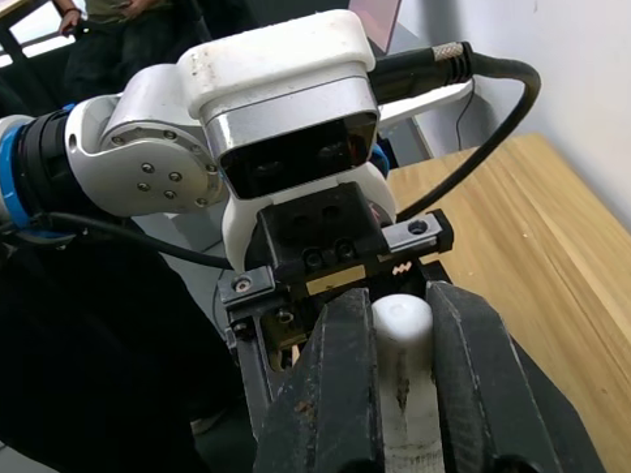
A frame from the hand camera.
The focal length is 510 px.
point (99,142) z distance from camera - 24.6 cm
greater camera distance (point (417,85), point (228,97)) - Point (417,85)
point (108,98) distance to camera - 26.1 cm
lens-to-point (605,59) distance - 39.3 cm
